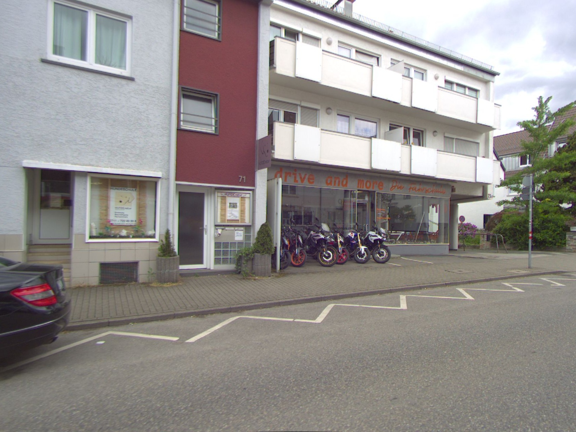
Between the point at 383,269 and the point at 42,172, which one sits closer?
the point at 383,269

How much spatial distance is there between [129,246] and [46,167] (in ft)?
17.0

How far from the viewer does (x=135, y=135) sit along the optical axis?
8267 millimetres

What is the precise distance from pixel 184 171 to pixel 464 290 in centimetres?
719

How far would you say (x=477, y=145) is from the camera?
18.8 metres

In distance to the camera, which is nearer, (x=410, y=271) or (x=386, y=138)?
(x=410, y=271)

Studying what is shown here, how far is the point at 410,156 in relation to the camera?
14569mm

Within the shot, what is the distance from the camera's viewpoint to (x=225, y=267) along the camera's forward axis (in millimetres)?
9371

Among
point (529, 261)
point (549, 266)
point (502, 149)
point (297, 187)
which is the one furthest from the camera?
point (502, 149)

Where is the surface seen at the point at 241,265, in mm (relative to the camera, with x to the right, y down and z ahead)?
(-1203, 1226, 9207)

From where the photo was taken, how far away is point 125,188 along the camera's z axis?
27.7ft

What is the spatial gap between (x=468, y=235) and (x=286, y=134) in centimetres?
1903

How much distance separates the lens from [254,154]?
969 centimetres

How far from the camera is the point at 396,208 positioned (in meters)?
20.1

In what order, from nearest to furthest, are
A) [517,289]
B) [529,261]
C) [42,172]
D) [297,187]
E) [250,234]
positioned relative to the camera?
[517,289]
[250,234]
[42,172]
[529,261]
[297,187]

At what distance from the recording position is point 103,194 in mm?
8239

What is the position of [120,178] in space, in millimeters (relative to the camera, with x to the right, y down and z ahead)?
(-3909, -855, 8416)

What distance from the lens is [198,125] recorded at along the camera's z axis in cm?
904

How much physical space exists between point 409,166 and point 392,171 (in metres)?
1.19

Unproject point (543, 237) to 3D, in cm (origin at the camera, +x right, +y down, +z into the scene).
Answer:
(1506, 124, 2042)

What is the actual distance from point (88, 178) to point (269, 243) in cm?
446

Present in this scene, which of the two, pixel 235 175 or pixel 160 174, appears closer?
pixel 160 174

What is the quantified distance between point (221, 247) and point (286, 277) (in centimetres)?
217
